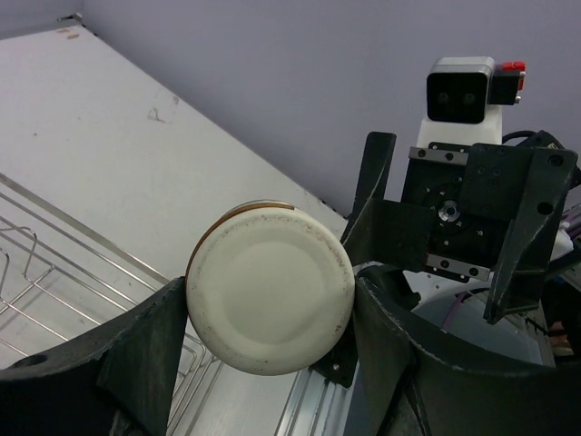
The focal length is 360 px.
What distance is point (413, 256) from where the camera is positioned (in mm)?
258

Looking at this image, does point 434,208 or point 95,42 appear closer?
point 434,208

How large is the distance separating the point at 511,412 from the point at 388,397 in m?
0.047

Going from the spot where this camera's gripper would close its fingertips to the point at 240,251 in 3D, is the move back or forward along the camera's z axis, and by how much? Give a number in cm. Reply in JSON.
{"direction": "back", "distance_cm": 1.9}

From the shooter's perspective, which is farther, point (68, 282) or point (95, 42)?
point (95, 42)

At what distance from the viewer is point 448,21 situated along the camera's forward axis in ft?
1.823

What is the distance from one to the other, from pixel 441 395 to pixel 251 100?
2.452 ft

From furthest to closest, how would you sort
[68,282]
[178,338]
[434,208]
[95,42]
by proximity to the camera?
[95,42]
[68,282]
[434,208]
[178,338]

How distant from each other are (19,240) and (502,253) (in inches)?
19.74

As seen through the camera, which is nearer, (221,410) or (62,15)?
(221,410)

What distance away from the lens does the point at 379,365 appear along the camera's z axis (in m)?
0.099

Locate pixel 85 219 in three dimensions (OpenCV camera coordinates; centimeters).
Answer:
(-28.6, -0.2, 47.8)

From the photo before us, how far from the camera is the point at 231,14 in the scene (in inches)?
25.81

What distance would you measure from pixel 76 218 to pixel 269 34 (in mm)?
460

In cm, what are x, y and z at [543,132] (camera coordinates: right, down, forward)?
(20.8, -7.5, 29.5)

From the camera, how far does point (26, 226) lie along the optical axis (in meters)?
0.434

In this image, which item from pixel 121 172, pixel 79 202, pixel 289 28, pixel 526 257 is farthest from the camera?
pixel 289 28

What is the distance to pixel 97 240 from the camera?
0.359 meters

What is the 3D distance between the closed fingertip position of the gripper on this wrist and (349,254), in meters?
0.093

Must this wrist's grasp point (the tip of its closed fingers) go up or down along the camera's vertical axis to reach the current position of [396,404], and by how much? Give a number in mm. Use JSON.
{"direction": "down", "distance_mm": 20}

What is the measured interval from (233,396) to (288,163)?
0.504 metres

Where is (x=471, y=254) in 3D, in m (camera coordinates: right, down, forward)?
(0.125, 0.024, 0.250)

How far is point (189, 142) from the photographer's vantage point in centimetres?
66.7

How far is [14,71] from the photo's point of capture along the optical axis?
0.562 metres

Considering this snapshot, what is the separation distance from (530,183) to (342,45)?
51.2cm

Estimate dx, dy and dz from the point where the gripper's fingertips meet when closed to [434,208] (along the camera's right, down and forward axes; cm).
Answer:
(10.8, -3.3, 10.8)

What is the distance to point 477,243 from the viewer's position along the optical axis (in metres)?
0.247
